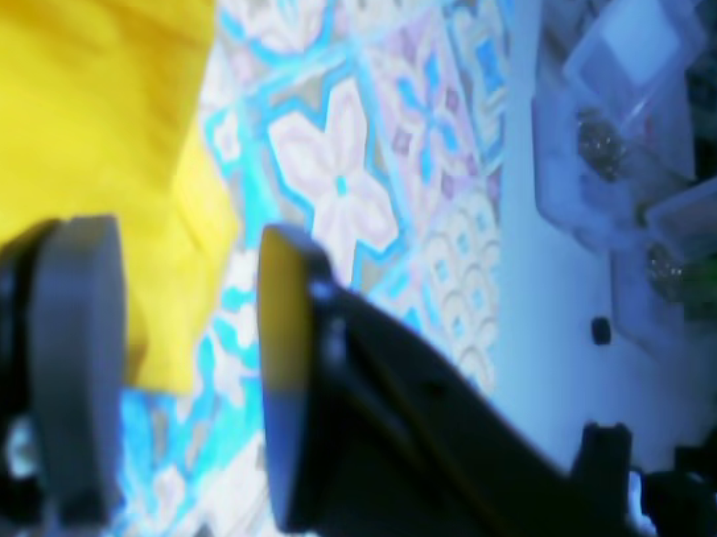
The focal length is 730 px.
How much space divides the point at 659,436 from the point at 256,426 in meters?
0.52

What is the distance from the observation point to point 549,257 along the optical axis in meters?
0.48

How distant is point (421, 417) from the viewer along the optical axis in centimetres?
7.7

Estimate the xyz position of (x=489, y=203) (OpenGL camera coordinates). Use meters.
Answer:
(0.062, 0.032, -0.402)

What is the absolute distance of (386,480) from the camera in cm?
8.0

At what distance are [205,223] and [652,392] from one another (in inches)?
20.85

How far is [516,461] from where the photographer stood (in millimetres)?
73

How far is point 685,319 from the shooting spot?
29.66 inches

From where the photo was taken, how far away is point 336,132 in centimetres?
27.7

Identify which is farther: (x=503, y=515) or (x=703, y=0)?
(x=703, y=0)

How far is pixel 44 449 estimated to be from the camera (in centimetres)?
8.1

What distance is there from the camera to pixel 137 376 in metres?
0.17

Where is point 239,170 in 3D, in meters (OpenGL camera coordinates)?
(-0.037, 0.030, -0.224)

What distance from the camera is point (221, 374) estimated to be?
20.6 centimetres

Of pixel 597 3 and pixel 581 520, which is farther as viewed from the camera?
pixel 597 3

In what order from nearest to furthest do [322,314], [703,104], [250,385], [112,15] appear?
[322,314], [112,15], [250,385], [703,104]

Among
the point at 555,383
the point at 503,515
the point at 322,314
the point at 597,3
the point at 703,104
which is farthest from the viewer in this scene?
the point at 703,104

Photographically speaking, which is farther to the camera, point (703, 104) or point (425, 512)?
point (703, 104)

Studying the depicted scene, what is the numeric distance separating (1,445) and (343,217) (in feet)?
0.66

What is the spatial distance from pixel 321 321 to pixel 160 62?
98 millimetres

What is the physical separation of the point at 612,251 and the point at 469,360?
0.23m

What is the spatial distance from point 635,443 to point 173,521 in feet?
1.59

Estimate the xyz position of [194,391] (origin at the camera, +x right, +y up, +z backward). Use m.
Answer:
(-0.045, -0.034, -0.195)
